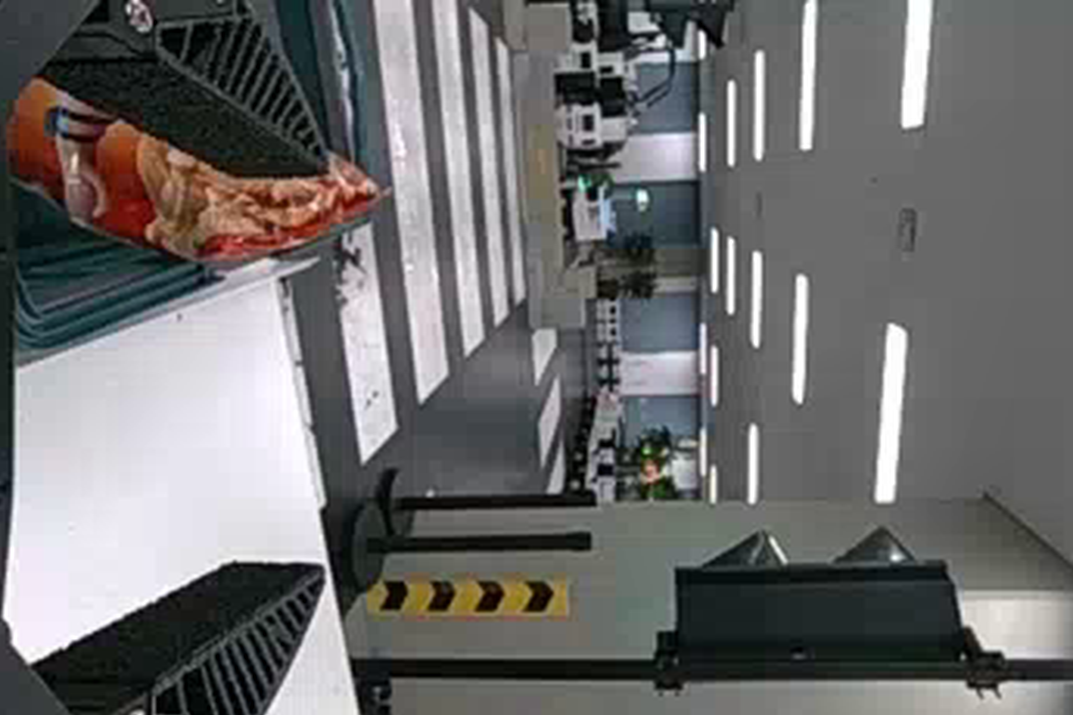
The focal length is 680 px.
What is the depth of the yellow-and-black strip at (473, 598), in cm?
263.5
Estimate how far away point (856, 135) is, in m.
4.833
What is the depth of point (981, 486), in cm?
316.9
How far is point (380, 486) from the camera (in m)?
2.822
